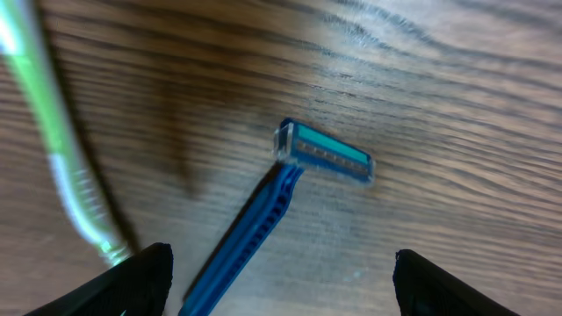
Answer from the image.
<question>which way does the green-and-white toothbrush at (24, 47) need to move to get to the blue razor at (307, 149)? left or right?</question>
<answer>right</answer>
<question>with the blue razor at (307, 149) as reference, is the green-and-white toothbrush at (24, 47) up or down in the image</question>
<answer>up</answer>
